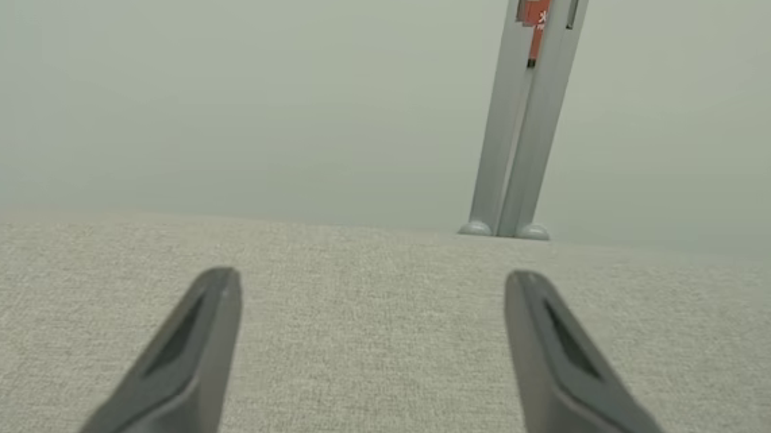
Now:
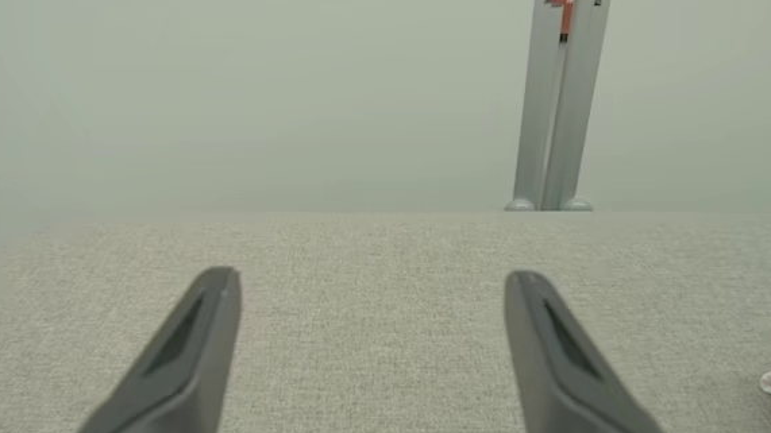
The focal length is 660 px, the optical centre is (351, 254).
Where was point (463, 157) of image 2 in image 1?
[420, 174]
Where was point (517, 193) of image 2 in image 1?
[474, 215]
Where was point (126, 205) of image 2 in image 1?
[58, 196]
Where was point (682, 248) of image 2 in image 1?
[640, 289]
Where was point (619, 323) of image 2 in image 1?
hidden
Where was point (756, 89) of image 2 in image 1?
[719, 130]
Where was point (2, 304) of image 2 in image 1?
out of view
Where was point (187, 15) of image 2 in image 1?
out of view
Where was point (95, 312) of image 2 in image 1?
out of view
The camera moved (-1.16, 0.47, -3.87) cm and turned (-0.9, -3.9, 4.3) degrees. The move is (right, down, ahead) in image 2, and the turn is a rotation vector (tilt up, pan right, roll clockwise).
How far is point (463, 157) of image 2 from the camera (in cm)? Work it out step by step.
Same point in image 1: (420, 174)
Lens distortion: small
Without the rotation = (420, 174) rotated by (0.9, 3.9, -4.3) degrees = (459, 156)
Shift in x = 459 − 463 = -4 px, too small to triangulate
Depth by eye ≈ 77.7 cm
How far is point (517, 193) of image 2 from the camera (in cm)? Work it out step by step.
Same point in image 1: (474, 215)
Lens distortion: small
Without the rotation = (474, 215) rotated by (0.9, 3.9, -4.3) degrees = (518, 193)
Shift in x = 518 − 517 = 1 px, too small to triangulate
Depth by eye ≈ 79.5 cm
